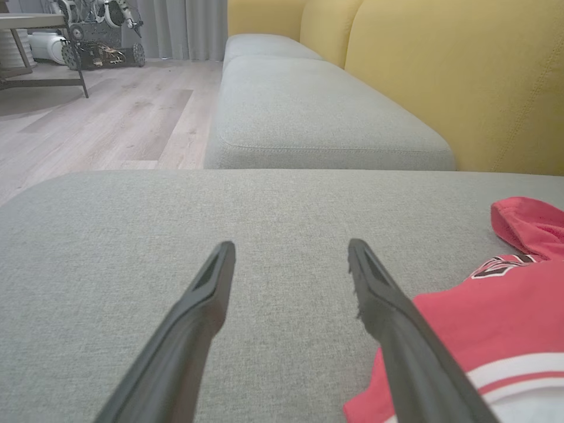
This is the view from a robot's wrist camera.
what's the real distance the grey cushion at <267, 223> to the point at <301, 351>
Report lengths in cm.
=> 13.7 centimeters.
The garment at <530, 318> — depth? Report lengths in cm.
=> 15.3 centimeters.
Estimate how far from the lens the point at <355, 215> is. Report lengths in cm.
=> 31.0 centimeters.
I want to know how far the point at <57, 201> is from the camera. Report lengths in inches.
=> 12.8 inches.
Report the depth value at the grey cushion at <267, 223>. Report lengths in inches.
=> 11.5 inches.
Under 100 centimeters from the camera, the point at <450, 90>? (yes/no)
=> Yes.
